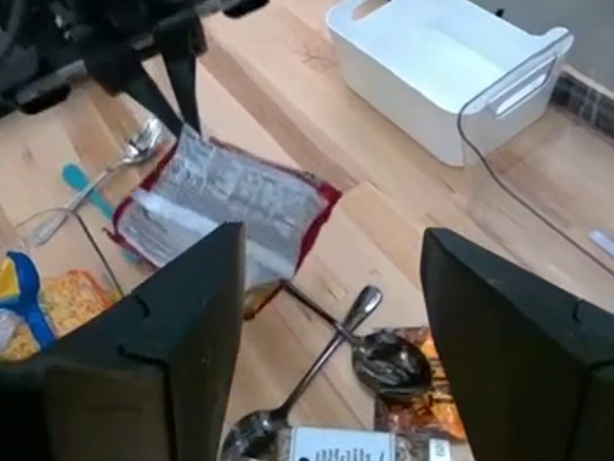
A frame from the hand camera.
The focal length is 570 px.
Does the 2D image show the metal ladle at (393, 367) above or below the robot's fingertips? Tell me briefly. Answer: The metal ladle at (393, 367) appears below the robot's fingertips in the 2D image.
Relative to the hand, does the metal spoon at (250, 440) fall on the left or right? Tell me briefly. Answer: The metal spoon at (250, 440) lies to the gripper's left.
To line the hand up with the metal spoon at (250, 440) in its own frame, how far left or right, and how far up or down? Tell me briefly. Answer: Go 3.4cm to the left and 26.1cm down.
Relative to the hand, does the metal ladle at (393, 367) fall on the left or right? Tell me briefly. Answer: The metal ladle at (393, 367) lies to the gripper's right.
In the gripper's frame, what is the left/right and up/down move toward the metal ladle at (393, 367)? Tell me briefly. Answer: Move 6.3cm to the right and 21.8cm down.
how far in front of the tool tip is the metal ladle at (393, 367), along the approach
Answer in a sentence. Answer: The forward offset of the metal ladle at (393, 367) from the gripper's fingertips along the gripper's axis is 21.6cm.
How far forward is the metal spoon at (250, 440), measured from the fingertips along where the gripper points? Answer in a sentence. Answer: Counting only the direction the gripper points, the metal spoon at (250, 440) is ahead of the jaw tips by 19.5cm.
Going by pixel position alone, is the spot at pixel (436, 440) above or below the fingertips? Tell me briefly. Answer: The spot at pixel (436, 440) appears below the fingertips in the photo.
